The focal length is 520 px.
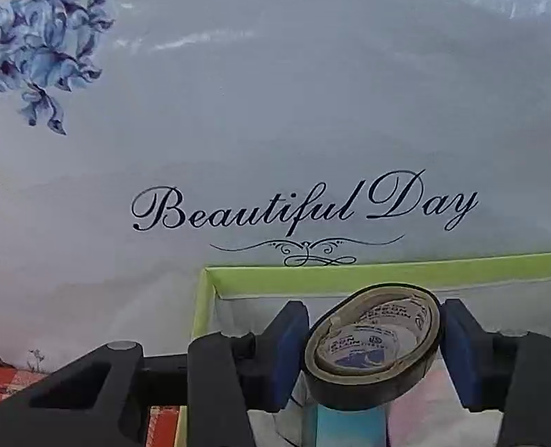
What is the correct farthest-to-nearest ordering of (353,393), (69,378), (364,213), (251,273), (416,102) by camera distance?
(251,273)
(364,213)
(416,102)
(353,393)
(69,378)

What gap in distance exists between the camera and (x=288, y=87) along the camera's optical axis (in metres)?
0.218

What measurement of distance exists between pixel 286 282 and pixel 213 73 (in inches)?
4.66

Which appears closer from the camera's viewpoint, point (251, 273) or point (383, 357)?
point (383, 357)

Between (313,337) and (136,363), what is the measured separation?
0.060 metres

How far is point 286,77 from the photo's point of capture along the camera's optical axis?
8.46 inches

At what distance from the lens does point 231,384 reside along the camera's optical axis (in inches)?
3.41

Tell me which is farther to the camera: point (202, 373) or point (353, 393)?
point (353, 393)

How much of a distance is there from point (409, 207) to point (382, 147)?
0.037 meters

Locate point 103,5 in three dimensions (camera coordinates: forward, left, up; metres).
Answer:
(0.200, 0.077, 0.091)

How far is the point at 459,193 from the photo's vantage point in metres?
0.244

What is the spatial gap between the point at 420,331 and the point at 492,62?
13.5cm

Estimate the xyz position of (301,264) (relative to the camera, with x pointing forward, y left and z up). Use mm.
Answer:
(276, -14, -22)

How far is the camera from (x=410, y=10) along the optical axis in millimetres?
195

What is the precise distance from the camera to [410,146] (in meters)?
0.231

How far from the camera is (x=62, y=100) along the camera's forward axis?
223 mm

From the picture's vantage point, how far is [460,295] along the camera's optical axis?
274 millimetres

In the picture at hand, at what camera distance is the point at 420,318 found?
137 millimetres

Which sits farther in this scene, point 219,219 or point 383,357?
point 219,219

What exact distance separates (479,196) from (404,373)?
0.147m

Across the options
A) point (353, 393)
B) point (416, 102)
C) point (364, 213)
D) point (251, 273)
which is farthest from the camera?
point (251, 273)

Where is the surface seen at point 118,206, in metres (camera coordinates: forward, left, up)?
(0.256, 0.081, 0.008)

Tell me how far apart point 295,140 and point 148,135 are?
0.069 metres
